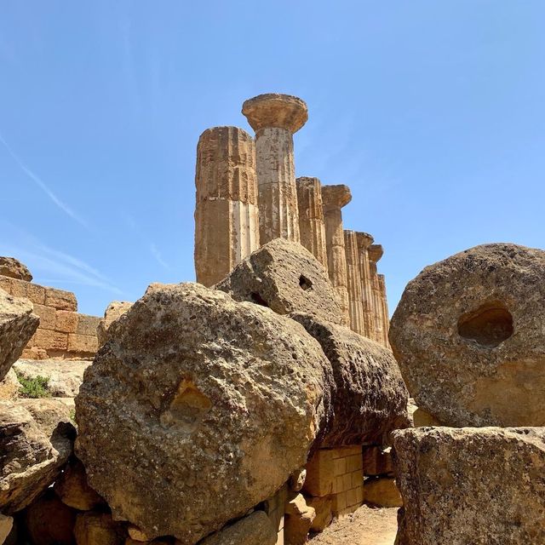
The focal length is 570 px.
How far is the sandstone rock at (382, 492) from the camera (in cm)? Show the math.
Edge pixels: (363, 494), (400, 494)
Real size ≈ 33.7 cm
Size in the image = 400 - 363 = 37 px
Depth = focal length * real size / size in the image = 570 * 33.7 / 37 = 519.2 cm
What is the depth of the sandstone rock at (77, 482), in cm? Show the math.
Edge pixels: (69, 462), (95, 507)
Real size ≈ 28.7 cm
Size in the image = sqrt((95 - 69)^2 + (507 - 462)^2) = 52 px
Depth = focal length * real size / size in the image = 570 * 28.7 / 52 = 314.6 cm
